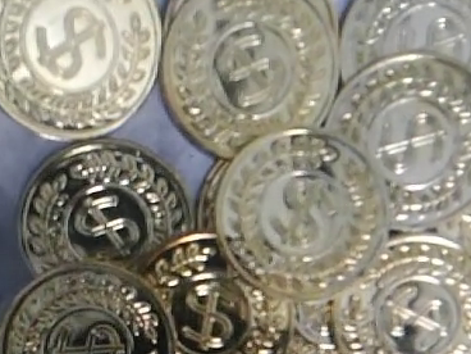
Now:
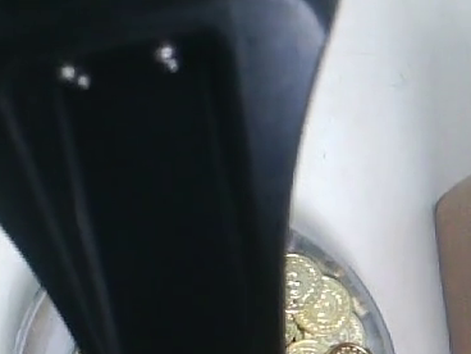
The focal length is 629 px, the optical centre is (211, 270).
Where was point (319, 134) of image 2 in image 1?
out of view
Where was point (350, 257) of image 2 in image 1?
out of view
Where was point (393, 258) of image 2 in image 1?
out of view
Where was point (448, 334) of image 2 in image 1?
out of view
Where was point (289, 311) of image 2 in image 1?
out of view
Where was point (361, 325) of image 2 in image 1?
out of view
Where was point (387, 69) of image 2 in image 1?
out of view
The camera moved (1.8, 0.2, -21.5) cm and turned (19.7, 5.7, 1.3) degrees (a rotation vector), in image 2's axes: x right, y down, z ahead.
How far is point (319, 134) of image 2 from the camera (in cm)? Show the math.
Match in image 1: out of view, so can't triangulate
Depth ≈ 38.1 cm
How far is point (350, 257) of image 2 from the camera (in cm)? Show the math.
Match in image 1: out of view, so can't triangulate
Depth ≈ 36.5 cm
